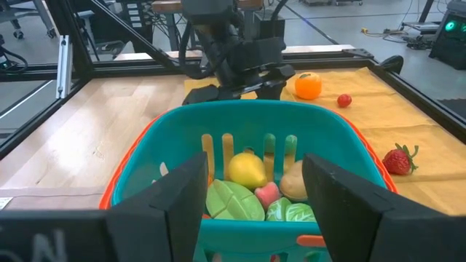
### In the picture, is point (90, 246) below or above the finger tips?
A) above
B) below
B

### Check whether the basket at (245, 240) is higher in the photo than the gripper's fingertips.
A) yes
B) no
B

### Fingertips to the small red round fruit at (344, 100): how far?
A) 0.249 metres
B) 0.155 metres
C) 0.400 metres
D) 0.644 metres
C

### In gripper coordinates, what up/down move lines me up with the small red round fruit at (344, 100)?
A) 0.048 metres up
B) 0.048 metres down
B

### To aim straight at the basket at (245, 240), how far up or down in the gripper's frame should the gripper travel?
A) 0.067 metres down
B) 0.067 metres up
A

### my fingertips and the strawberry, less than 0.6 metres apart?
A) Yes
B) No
A

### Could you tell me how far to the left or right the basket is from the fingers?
0.002 metres left

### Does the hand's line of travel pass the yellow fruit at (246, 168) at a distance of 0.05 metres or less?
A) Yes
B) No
B

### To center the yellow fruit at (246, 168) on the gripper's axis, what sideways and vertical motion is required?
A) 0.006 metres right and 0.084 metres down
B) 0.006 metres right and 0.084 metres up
A

